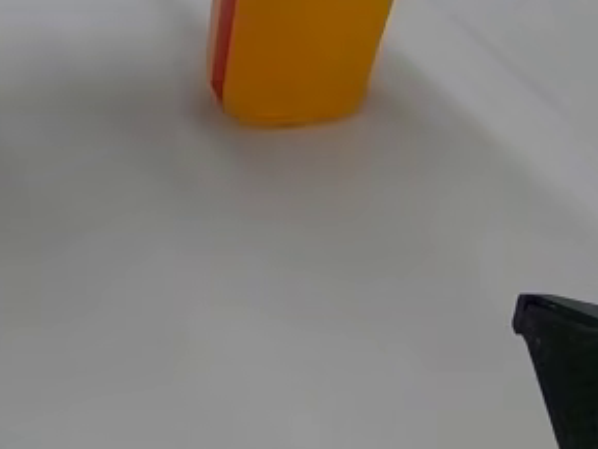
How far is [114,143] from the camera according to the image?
28.0 cm

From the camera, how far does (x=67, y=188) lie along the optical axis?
0.851ft

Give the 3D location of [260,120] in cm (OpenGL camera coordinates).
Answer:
(-1.5, 3.8, -30.2)

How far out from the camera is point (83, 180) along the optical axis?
26.4 centimetres

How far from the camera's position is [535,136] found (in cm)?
32.9

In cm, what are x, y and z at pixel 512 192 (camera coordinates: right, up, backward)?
(7.4, 1.1, -30.1)

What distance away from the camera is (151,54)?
0.322 metres

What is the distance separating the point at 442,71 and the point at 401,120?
4.4cm

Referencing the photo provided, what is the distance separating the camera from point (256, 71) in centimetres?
28.9

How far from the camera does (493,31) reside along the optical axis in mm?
383

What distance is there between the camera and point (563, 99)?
1.155 feet

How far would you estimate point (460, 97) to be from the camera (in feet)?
1.113

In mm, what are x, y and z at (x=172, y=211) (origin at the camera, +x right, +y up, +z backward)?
(-41, 4, -262)
